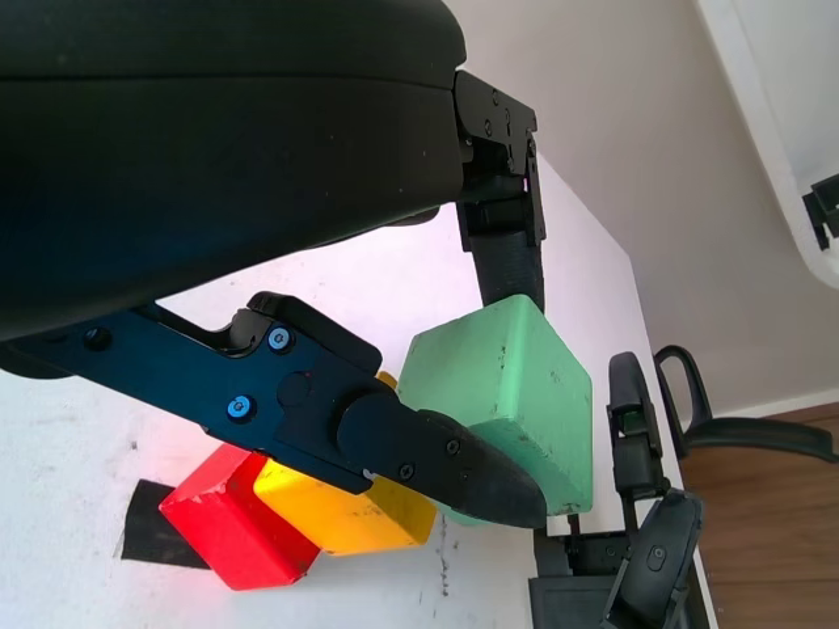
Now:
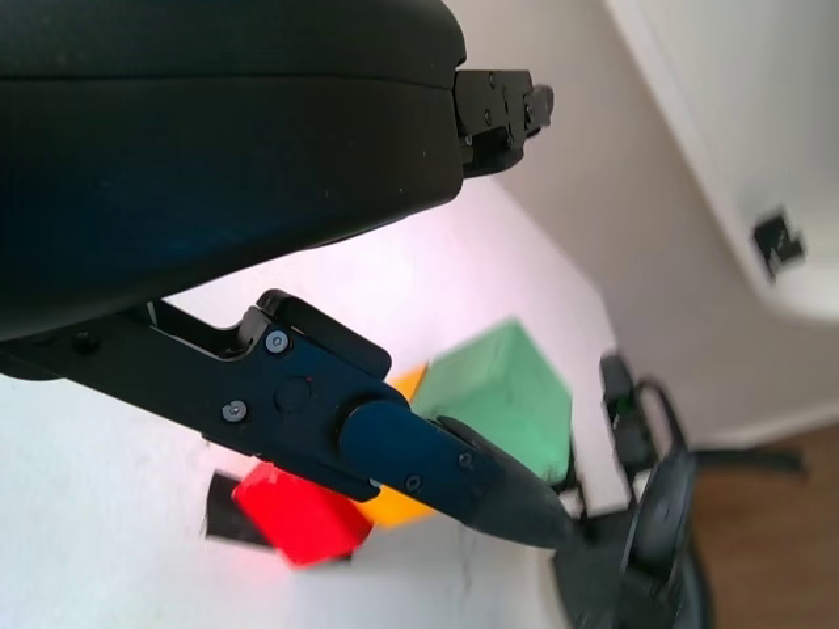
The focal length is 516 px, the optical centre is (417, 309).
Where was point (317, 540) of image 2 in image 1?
[251, 568]
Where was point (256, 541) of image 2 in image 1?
[184, 563]
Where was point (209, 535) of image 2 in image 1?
[125, 555]
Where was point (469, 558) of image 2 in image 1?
[450, 559]
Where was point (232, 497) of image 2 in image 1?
[159, 511]
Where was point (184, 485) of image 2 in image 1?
[97, 499]
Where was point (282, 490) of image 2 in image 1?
[208, 513]
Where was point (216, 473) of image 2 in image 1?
[142, 483]
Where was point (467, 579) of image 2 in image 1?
[445, 582]
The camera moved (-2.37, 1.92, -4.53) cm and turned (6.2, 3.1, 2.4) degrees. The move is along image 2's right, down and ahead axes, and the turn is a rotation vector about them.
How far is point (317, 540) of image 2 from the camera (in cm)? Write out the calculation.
Match in image 1: (251, 568)
Lens distortion: small
Corrected for the turn = (251, 568) rotated by (-6.2, -3.1, -2.4) degrees = (221, 656)
Parallax in y = 656 - 540 = 116 px
Pixels from centre = 656 - 309 = 347 px
Depth = (focal length * move down - pixels from centre * move ahead) / parallax = (516 * 1.92 - 347 * (-4.53)) / 116 = (990.72 - (-1571.91)) / 116 = 2562.63 / 116 = 22.1 cm
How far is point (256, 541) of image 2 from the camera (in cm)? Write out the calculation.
Match in image 1: (184, 563)
Lens distortion: small
Corrected for the turn = (184, 563) rotated by (-6.2, -3.1, -2.4) degrees = (146, 656)
Parallax in y = 656 - 541 = 115 px
Pixels from centre = 656 - 309 = 347 px
Depth = (focal length * move down - pixels from centre * move ahead) / parallax = (516 * 1.92 - 347 * (-4.53)) / 115 = (990.72 - (-1571.91)) / 115 = 2562.63 / 115 = 22.3 cm
